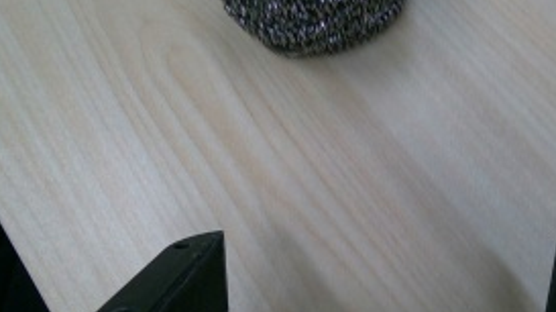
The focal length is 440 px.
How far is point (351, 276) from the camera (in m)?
0.122
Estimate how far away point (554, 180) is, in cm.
12.1
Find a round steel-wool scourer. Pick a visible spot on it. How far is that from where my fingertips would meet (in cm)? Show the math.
Where the fingertips would meet: pixel (378, 249), depth ≈ 11.2 cm
Round steel-wool scourer: pixel (310, 17), depth ≈ 11.9 cm
Forward = object depth - fingertip depth = 11.9 - 11.2 = 0.7 cm
Right of the fingertips ≈ -1.8 cm
Down from the fingertips ≈ -6.2 cm
Total distance = √(forward² + right² + down²) = √(0.7² + (-1.8)² + (-6.2)²) = 6.5 cm
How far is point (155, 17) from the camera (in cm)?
14.2
